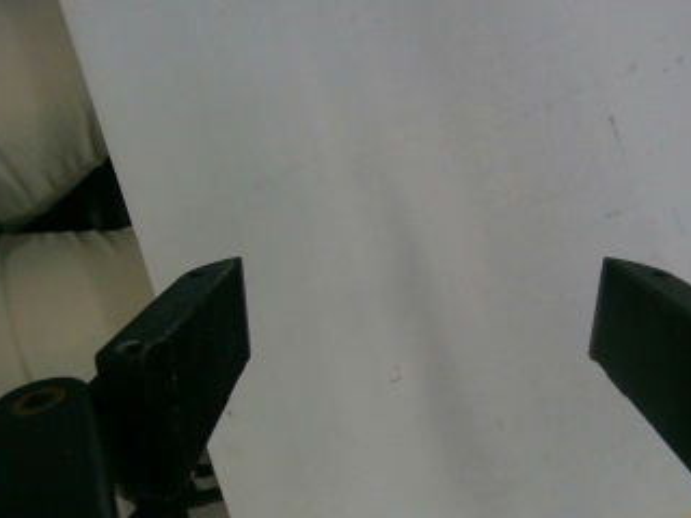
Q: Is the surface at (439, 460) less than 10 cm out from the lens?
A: no
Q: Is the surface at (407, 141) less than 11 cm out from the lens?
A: no
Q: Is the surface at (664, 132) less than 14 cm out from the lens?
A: no
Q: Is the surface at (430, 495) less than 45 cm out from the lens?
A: yes
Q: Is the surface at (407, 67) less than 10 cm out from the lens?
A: no
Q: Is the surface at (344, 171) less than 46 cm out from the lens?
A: yes
